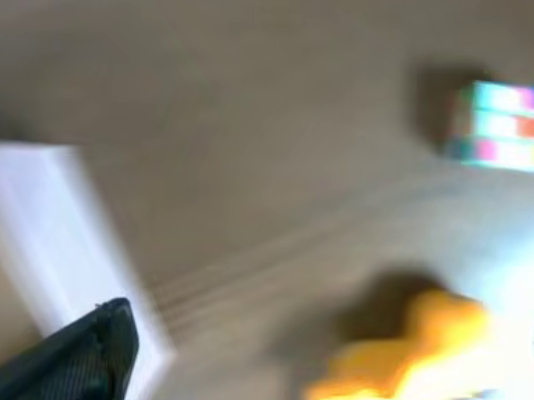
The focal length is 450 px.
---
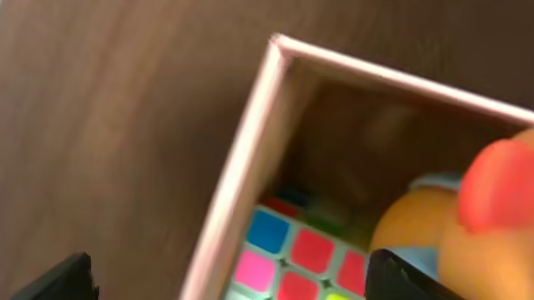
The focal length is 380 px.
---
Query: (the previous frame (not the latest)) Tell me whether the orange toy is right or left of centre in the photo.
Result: right
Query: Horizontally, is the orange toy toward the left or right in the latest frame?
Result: right
